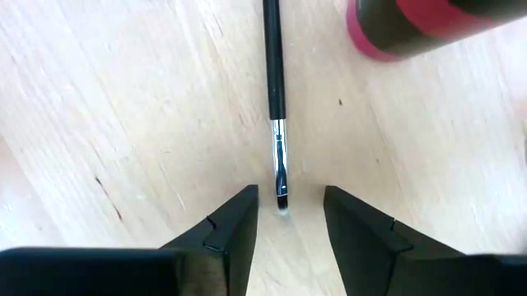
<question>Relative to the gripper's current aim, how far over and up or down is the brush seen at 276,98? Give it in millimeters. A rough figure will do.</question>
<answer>7 mm left, 42 mm up</answer>
